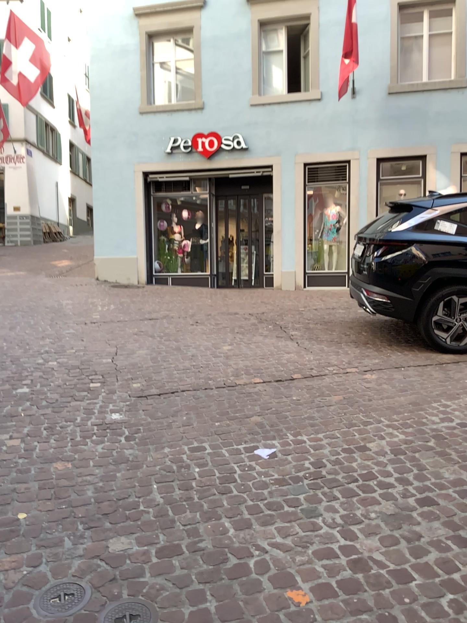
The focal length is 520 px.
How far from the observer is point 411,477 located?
280cm

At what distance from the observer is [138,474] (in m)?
2.84

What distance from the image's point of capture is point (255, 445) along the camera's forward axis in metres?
3.19

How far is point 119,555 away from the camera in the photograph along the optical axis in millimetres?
2166

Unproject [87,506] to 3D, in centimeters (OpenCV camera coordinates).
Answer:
(-72, 96, 252)

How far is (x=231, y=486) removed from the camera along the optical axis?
271cm

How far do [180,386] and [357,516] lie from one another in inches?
83.8

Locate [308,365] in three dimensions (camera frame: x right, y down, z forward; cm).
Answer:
(70, 52, 488)

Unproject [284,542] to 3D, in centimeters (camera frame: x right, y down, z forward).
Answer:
(22, 102, 225)

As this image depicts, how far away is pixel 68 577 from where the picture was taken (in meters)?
2.04

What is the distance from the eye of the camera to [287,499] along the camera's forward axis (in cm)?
260

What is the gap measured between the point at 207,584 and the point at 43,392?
8.51 ft

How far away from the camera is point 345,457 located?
3.03 metres

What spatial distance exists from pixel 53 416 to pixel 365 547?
92.6 inches

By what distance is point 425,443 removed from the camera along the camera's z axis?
319cm

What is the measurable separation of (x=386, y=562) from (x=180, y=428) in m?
1.69
